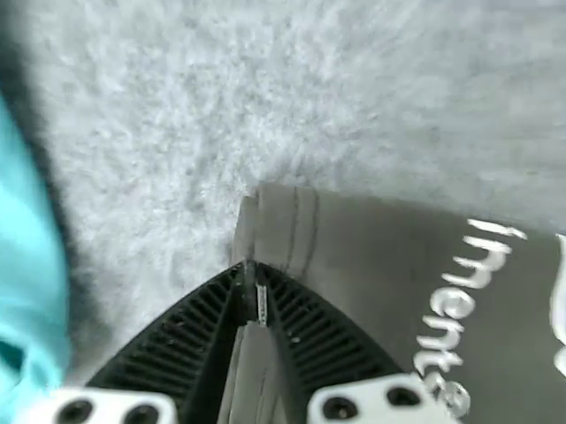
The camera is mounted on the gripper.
Operator: How far away from the viewer does pixel (316,162) sit? A rough figure will do. Tell me briefly.
Robot: By my estimate, pixel (316,162) is 142 mm from the camera.
Operator: Judge whether pixel (91,325) lies more than 100 mm away from the camera.
Robot: Yes
Operator: How far do you reckon pixel (316,162) is from pixel (353,33)? A rough figure will do. Answer in a sentence.
Robot: In the real scene, pixel (316,162) and pixel (353,33) are separated by 43 mm, point to point.
Operator: depth of pixel (71,102)
A rough figure will do. Tell me briefly.
Robot: Pixel (71,102) has a depth from the camera of 134 mm.
Operator: What's the camera depth reading for pixel (495,74)? A rough figure will do. Answer in a sentence.
Robot: Relative to the camera, pixel (495,74) sits at a depth of 134 mm.
Operator: Quick one: depth of pixel (253,311)? A rough figure will do. Answer in a sentence.
Robot: From the viewpoint of this photo, pixel (253,311) is 120 mm away.
Operator: At what distance from the camera does pixel (353,33) appear? A rough figure will do. Answer in a sentence.
Robot: Relative to the camera, pixel (353,33) sits at a depth of 129 mm.
